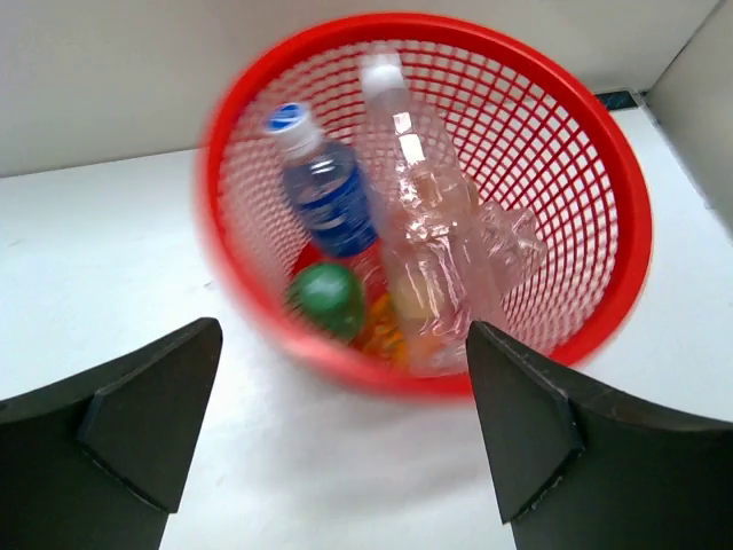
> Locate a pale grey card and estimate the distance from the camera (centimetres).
No pale grey card visible
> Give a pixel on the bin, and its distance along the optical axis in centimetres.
(x=565, y=160), 38.0 cm
